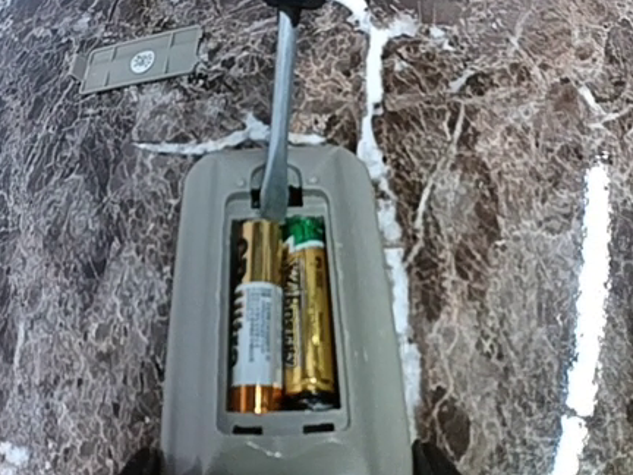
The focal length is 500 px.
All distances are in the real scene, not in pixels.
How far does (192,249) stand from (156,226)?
0.057 metres

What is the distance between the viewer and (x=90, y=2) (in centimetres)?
21.3

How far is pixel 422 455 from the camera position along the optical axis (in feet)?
0.295

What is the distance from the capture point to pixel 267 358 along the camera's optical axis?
0.095 m

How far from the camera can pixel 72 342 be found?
0.510ft

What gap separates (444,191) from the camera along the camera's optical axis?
0.143m

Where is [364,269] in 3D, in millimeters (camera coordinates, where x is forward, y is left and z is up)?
(109, -10, -7)

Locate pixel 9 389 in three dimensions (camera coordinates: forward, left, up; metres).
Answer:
(0.156, 0.112, -0.058)

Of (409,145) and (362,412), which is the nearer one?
(362,412)

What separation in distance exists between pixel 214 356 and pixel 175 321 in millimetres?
14

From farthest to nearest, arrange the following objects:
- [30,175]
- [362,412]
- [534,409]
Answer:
1. [30,175]
2. [534,409]
3. [362,412]

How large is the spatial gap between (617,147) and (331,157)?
0.089m

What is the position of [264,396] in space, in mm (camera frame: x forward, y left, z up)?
(91, 9, -30)

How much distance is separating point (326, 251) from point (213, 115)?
8.4cm

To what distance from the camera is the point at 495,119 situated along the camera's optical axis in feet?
0.478

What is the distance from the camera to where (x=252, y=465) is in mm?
81

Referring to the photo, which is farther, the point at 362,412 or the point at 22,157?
the point at 22,157

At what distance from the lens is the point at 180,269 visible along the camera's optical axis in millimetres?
110

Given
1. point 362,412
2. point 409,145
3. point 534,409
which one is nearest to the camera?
point 362,412

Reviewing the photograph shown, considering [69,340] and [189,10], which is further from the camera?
[189,10]

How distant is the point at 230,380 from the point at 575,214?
4.07 inches

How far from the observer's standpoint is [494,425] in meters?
0.120
